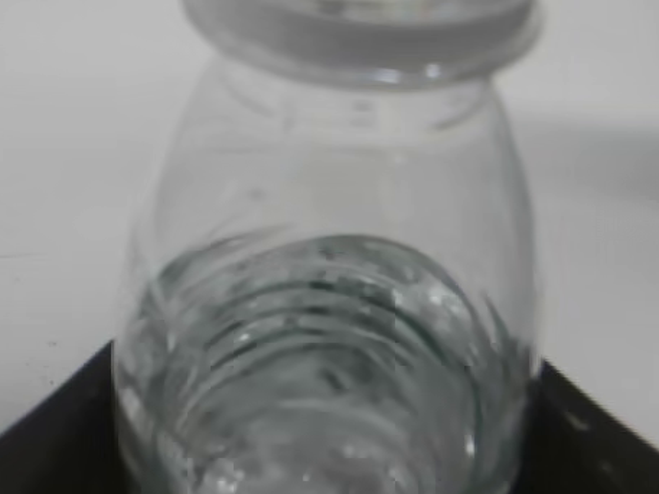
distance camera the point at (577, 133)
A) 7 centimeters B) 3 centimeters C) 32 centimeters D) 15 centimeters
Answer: C) 32 centimeters
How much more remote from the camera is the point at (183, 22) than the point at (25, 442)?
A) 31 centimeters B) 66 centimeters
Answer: A) 31 centimeters
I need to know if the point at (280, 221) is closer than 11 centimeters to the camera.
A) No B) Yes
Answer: A) No
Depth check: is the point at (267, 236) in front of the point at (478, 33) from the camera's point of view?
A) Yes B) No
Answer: A) Yes
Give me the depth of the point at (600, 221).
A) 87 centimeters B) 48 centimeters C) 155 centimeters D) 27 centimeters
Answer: D) 27 centimeters
